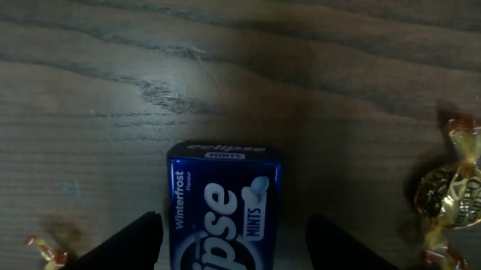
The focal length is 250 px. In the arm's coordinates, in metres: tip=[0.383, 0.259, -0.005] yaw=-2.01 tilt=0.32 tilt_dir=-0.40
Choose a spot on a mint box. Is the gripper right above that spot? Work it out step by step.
Mint box: pixel (224, 202)
Where the gripper would land: (239, 212)
Offset right in the image ≈ -0.006 m
Offset up in the image ≈ 0.012 m
Image right, in the arm's axes = (cos(yaw), sin(yaw)) = (cos(-2.01), sin(-2.01)) = (-0.425, -0.905)
Image up, in the arm's axes = (-sin(yaw), cos(yaw)) = (0.905, -0.425)
Move = offset right · image right + offset up · image up = -0.006 · (-0.425, -0.905) + 0.012 · (0.905, -0.425) = (0.013, 0.000) m
Target = tip + move = (0.383, 0.259) + (0.013, 0.000) = (0.396, 0.259) m
Length of the move = √(0.013² + 0.000²) = 0.013 m
Lined up (within 0.02 m)? 0.013 < 0.02, so yes
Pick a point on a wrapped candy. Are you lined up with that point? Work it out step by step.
Wrapped candy: pixel (448, 191)
Where the gripper would land: (239, 212)
Offset right in the image ≈ 0.076 m
Offset up in the image ≈ 0.014 m
Image right, in the arm's axes = (cos(yaw), sin(yaw)) = (cos(-2.01), sin(-2.01)) = (-0.425, -0.905)
Image up, in the arm's axes = (-sin(yaw), cos(yaw)) = (0.905, -0.425)
Move = offset right · image right + offset up · image up = 0.076 · (-0.425, -0.905) + 0.014 · (0.905, -0.425) = (-0.020, -0.075) m
Target = tip + move = (0.383, 0.259) + (-0.020, -0.075) = (0.363, 0.184) m
Length of the move = √((-0.020)² + (-0.075)²) = 0.078 m
Lined up (within 0.02 m)? 0.078 ≥ 0.02, so no
